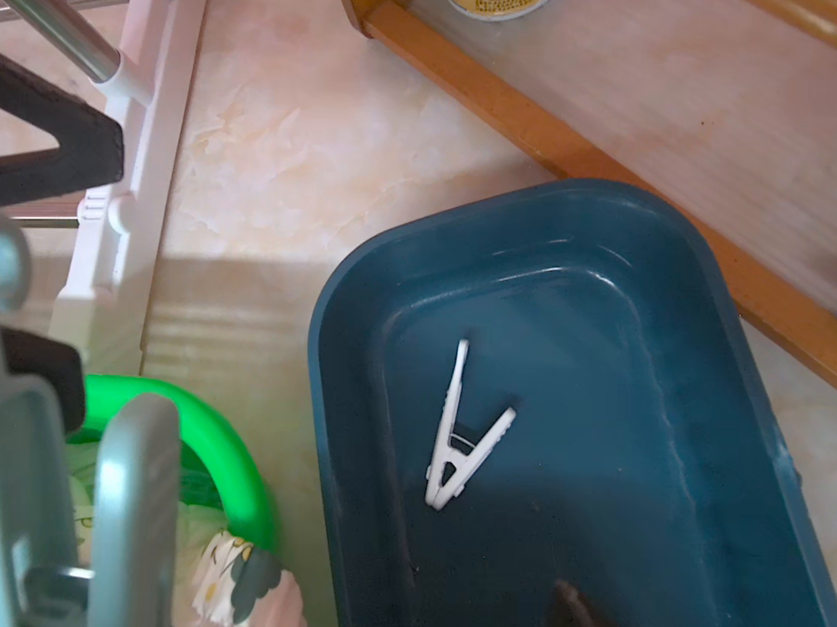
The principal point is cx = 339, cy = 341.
Operator: State the position of the white clothespin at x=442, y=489 relative to the fingertips of the gripper as x, y, z values in centimeters, with the camera axes being x right, y down, z forward.
Robot: 4.5, 2.6, 16.1
